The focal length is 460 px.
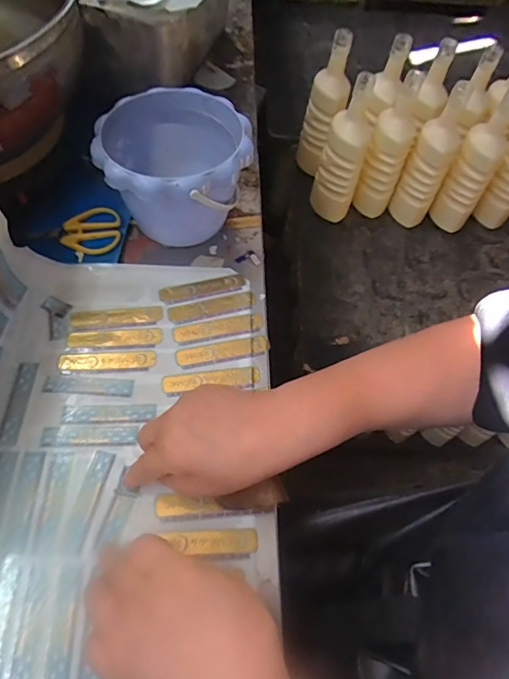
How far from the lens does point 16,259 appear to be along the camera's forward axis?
0.463 metres

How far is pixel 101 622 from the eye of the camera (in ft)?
0.956

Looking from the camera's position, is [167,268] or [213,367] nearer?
[213,367]

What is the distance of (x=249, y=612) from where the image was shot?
274 millimetres

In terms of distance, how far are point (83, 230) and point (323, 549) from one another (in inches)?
17.03

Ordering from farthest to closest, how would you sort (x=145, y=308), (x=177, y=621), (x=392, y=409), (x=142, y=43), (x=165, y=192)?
(x=142, y=43) > (x=145, y=308) > (x=165, y=192) > (x=392, y=409) > (x=177, y=621)

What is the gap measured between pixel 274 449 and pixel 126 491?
0.144 meters

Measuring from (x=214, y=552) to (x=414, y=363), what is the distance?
22.0cm

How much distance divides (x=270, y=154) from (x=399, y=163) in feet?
1.396

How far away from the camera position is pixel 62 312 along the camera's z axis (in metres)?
0.481

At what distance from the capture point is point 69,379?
1.450ft

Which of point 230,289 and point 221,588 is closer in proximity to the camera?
point 221,588

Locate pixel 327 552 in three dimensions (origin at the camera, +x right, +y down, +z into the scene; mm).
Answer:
(74, 216, 463)

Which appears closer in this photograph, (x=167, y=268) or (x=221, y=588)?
(x=221, y=588)

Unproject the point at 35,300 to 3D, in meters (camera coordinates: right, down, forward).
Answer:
(-0.228, -0.040, 0.479)

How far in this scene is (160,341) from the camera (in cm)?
46.8

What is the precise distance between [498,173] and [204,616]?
0.955 metres

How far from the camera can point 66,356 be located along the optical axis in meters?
0.455

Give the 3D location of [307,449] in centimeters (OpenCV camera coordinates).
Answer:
(3.8, 7.9, 32.8)

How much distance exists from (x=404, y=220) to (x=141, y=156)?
59.0 centimetres

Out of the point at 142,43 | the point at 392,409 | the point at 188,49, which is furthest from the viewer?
the point at 188,49

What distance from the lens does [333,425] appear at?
333 mm

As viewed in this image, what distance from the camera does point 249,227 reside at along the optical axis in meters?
0.560
